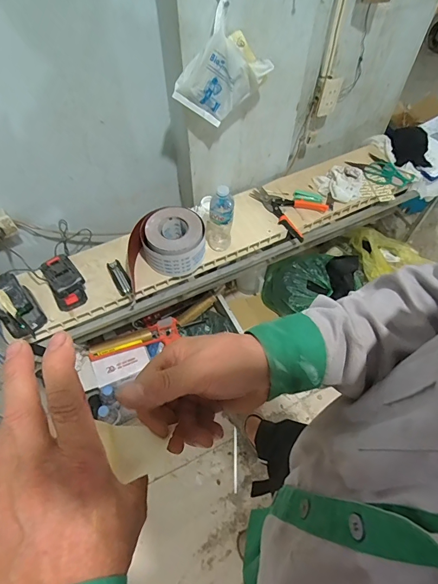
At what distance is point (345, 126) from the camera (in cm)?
140.9

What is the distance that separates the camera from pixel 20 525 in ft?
0.659

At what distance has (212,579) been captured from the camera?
3.534 ft

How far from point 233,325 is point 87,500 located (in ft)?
3.719

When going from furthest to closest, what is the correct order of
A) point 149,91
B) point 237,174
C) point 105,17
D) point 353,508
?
1. point 237,174
2. point 149,91
3. point 105,17
4. point 353,508

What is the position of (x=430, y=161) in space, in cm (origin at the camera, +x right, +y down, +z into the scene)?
(72.7, -45.1, 127.0)

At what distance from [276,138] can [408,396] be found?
1.043 meters

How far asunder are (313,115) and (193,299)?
768mm

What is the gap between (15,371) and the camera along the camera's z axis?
238 mm

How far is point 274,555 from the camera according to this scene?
0.334 m

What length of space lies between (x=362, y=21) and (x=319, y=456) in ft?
3.926

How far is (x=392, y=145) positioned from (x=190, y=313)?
3.049ft

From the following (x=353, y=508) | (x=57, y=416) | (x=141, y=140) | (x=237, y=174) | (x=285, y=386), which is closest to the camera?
(x=57, y=416)

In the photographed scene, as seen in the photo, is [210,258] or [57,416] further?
[210,258]

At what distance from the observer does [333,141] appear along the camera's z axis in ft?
4.620

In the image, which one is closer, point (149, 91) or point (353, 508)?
point (353, 508)

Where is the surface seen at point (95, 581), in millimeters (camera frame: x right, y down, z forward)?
(-67, 157, 200)

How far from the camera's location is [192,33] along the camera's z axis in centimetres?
75.6

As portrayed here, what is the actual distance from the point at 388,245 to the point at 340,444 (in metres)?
1.454

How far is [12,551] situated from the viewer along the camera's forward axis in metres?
0.197

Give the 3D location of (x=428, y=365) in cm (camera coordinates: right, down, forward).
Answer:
(15.0, 5.3, 26.4)

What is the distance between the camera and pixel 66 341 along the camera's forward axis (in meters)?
0.239

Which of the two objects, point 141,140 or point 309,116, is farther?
point 309,116
